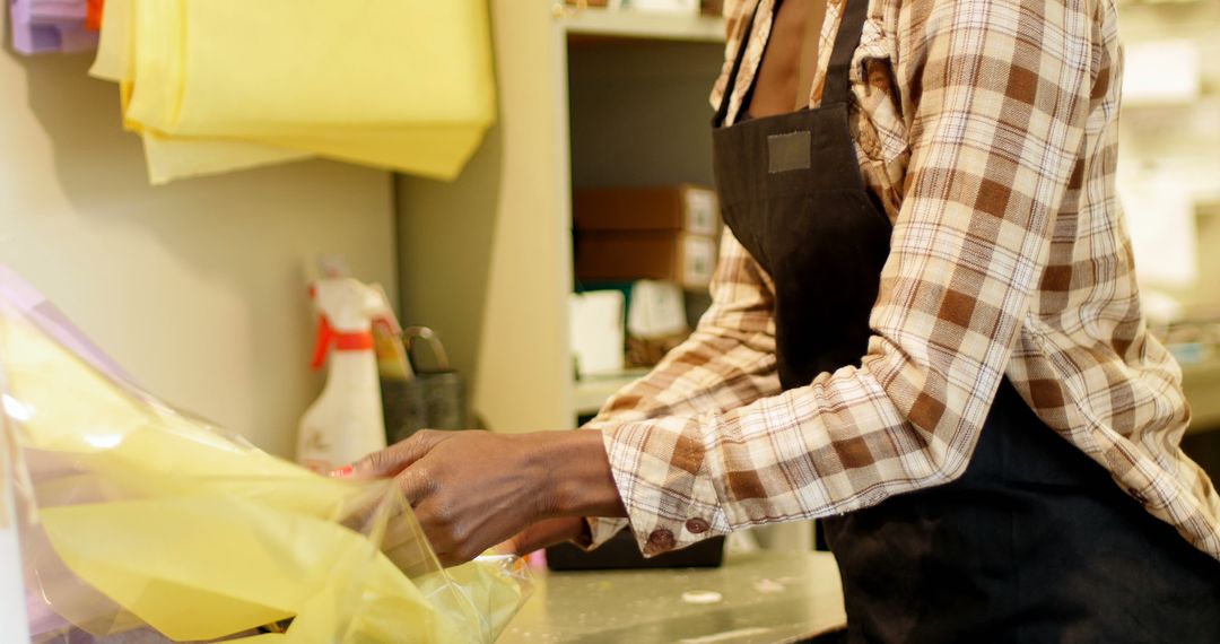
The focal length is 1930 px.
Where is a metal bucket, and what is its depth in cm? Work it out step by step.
Position in the image: (425, 393)
Opposite edges: (417, 431), (435, 332)
Size in pixels = sqrt((435 - 417)**2 + (431 - 332)**2) = 101 px
Physical size ~ 13.0 cm
Distance from the camera = focal length * physical size / size in pixels = 1930 * 13.0 / 101 = 248.4 cm
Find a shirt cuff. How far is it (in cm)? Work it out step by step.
Position in the image: (665, 484)
Opposite edges: (639, 420), (690, 545)
Size in pixels = sqrt((690 - 639)**2 + (545 - 420)**2) = 135 px
Physical size ~ 12.0 cm
Distance from the camera = focal length * physical size / size in pixels = 1930 * 12.0 / 135 = 171.6 cm
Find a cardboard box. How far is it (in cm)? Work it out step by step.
Position in the image: (648, 209)
Opposite edges: (573, 208), (719, 210)
Size in pixels = sqrt((719 - 573)**2 + (210 - 208)**2) = 146 px
Physical size ~ 21.2 cm
Distance from the camera = focal length * physical size / size in pixels = 1930 * 21.2 / 146 = 280.2 cm
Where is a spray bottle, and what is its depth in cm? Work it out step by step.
Position in the image: (346, 379)
Opposite edges: (333, 469), (350, 278)
Size in pixels = sqrt((350 - 333)**2 + (469 - 278)**2) = 192 px
Physical size ~ 23.9 cm
Distance from the camera = focal length * physical size / size in pixels = 1930 * 23.9 / 192 = 240.2 cm
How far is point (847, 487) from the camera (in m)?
1.721
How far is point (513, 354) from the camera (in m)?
2.556
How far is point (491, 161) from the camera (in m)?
2.552
